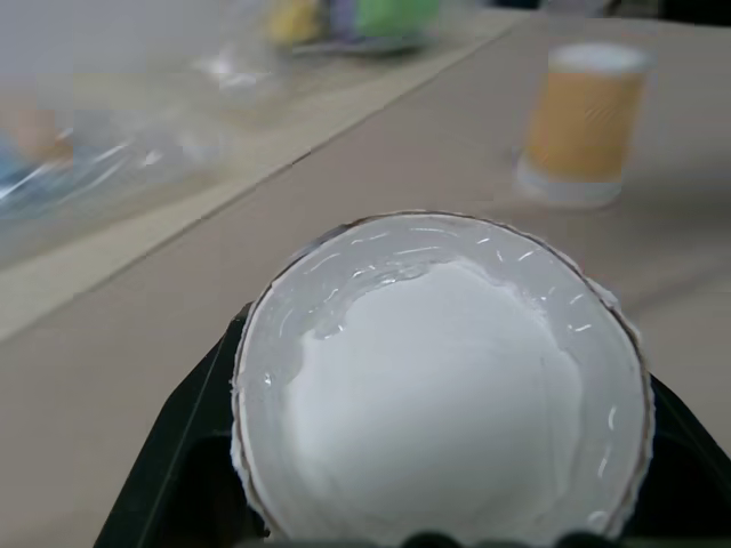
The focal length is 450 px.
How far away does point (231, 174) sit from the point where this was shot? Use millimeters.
I'd say 330 millimeters.
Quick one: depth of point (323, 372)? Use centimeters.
Approximately 6.8 centimeters.
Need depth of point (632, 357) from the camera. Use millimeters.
That's 64 millimeters.
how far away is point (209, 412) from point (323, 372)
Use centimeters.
They're about 1.7 centimeters apart.
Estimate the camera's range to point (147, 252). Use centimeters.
Close to 26.5 centimeters.
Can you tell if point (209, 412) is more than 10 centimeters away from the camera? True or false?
False.
